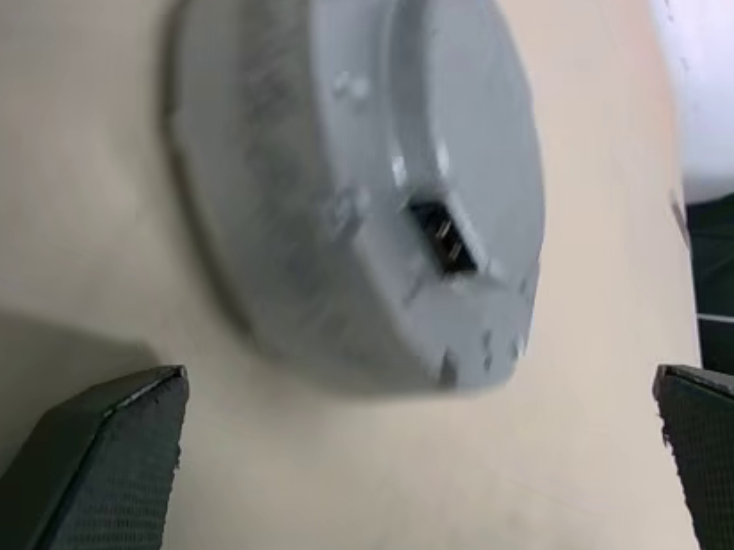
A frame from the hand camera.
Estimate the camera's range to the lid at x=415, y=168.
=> The z-distance from the camera to the lid at x=415, y=168 is 97 millimeters.
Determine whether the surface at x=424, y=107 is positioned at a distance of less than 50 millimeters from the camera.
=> No
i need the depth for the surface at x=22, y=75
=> The surface at x=22, y=75 lies at roughly 85 millimeters from the camera.
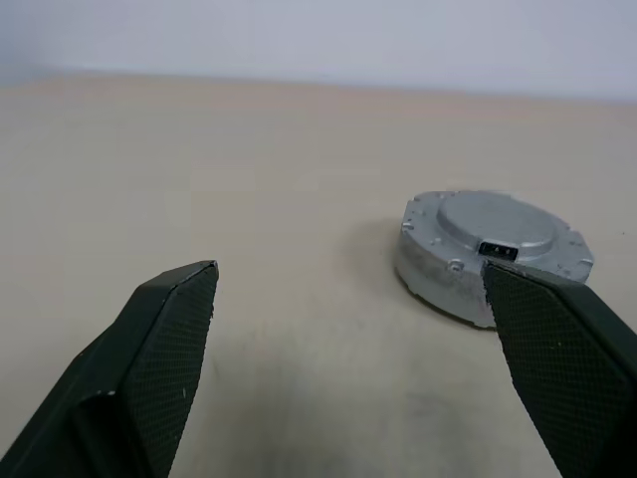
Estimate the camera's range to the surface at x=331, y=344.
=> The z-distance from the camera to the surface at x=331, y=344 is 166 millimeters.
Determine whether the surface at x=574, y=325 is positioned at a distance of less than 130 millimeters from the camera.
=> Yes
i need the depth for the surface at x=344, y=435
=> The surface at x=344, y=435 lies at roughly 131 millimeters from the camera.
